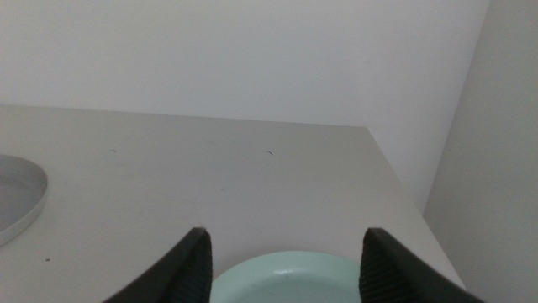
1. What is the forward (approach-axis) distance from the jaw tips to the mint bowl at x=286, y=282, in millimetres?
~167 mm
